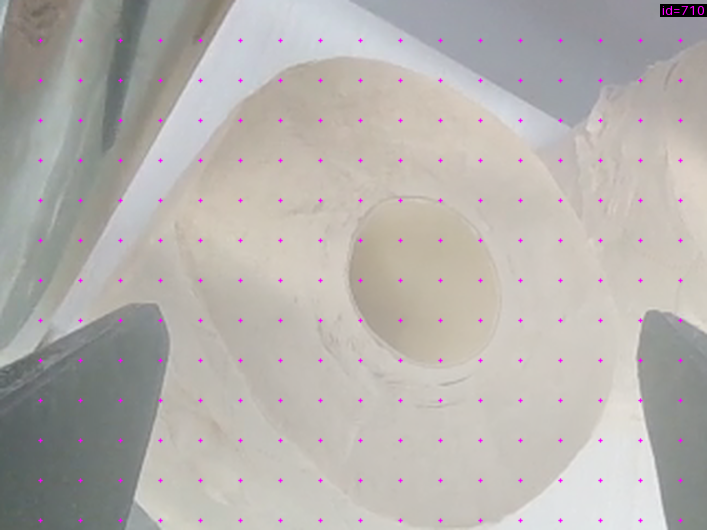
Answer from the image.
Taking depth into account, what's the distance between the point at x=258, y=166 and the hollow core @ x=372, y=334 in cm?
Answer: roughly 4.2 centimetres
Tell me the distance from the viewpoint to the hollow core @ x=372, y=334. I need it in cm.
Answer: roughly 18.0 centimetres
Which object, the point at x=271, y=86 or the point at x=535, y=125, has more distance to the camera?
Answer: the point at x=535, y=125
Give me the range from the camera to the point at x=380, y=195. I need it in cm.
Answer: roughly 19.2 centimetres
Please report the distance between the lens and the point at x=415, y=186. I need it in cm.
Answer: roughly 19.7 centimetres
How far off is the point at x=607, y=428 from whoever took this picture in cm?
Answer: roughly 33.3 centimetres
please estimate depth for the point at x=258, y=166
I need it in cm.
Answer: roughly 18.1 centimetres
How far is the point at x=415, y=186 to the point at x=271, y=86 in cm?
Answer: roughly 4.0 centimetres
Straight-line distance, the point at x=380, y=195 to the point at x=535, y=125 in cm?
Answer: roughly 21.0 centimetres
